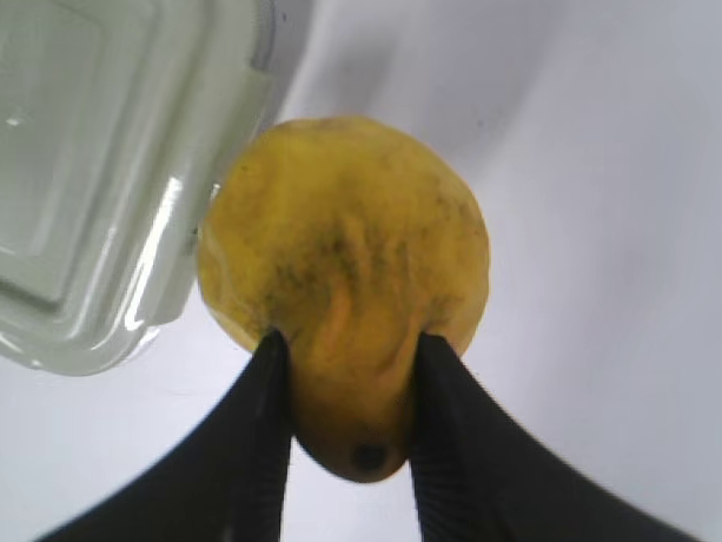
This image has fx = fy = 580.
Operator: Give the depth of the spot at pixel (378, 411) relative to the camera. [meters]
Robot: approx. 0.103 meters
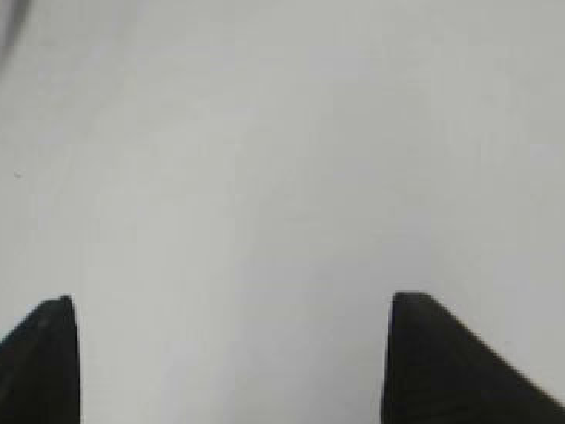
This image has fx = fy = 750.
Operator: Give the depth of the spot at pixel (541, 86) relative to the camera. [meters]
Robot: approx. 0.438 meters
